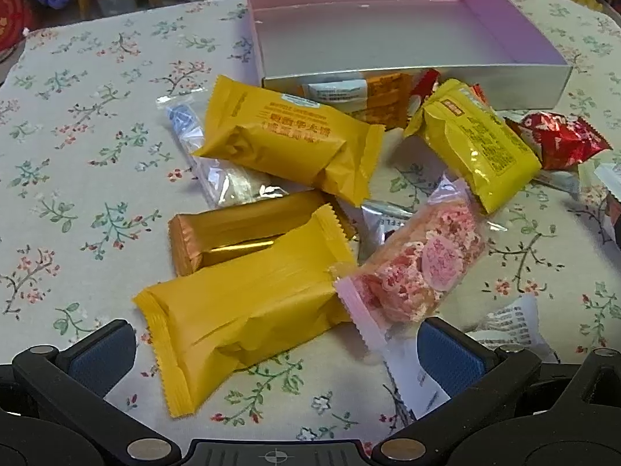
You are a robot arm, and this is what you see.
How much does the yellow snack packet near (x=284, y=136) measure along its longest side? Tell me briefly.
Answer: That's around 11.0cm.
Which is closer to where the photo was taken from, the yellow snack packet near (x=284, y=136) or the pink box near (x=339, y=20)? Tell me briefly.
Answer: The yellow snack packet, it seems.
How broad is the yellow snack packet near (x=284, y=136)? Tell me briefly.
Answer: 4.8cm or so.
